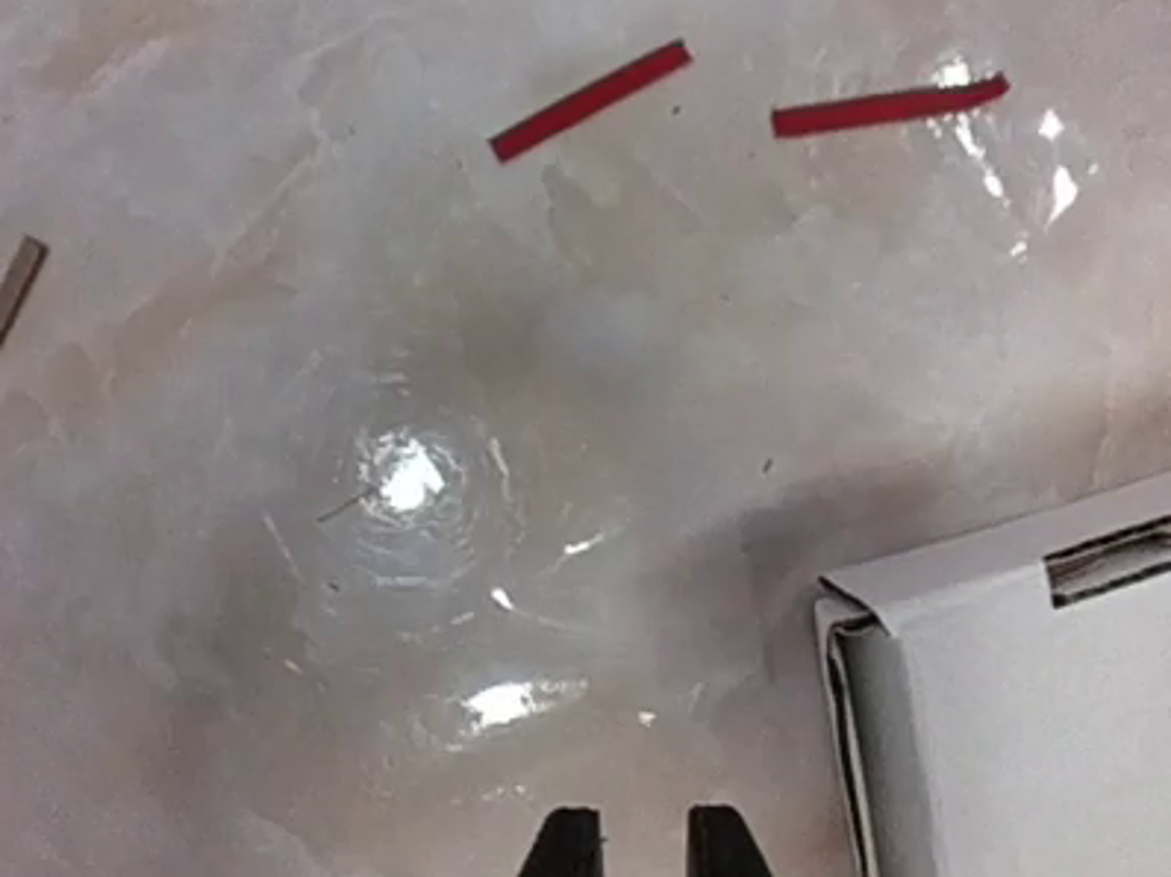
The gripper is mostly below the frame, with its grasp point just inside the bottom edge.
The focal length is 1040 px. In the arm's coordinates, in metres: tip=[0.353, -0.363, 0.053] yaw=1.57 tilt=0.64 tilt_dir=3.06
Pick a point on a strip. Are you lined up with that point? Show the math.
Strip: at (663, 63)
Where the gripper would land, going straight down: (620, 739)
Offset right in the picture ≈ 0.009 m
Offset up in the picture ≈ 0.105 m
Picture right, in the arm's axes = (cos(yaw), sin(yaw)) = (cos(1.57), sin(1.57)) = (0.001, 1.000)
Picture up, in the arm's axes = (-sin(yaw), cos(yaw)) = (-1.000, 0.001)
Move = offset right × picture right + offset up × picture up = 0.009 × (0.001, 1.000) + 0.105 × (-1.000, 0.001) = (-0.105, 0.009) m
Target = tip + move = (0.353, -0.363) + (-0.105, 0.009) = (0.248, -0.354) m
Distance to move = √((-0.105)² + 0.009²) = 0.105 m
Lined up (within 0.02 m)? 0.105 ≥ 0.02, so no
